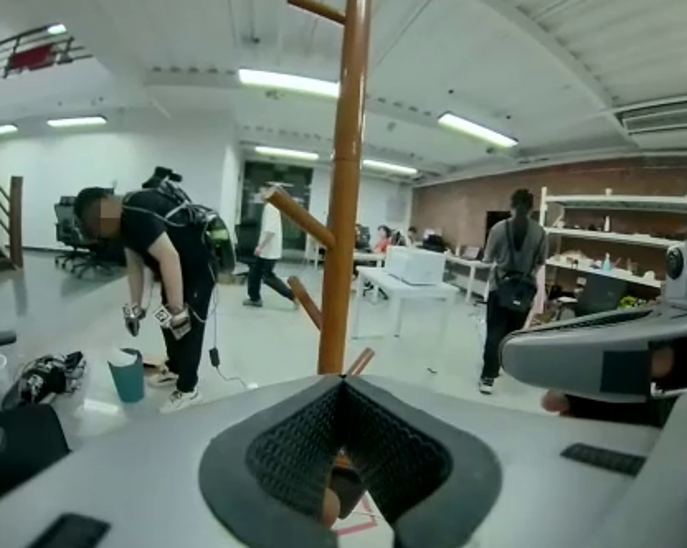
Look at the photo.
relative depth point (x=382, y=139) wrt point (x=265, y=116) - 2.4ft.
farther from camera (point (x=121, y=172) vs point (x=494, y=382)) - Point (x=121, y=172).
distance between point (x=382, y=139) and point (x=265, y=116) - 7.2ft.
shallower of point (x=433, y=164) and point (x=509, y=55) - Point (x=509, y=55).
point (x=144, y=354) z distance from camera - 5.5ft.
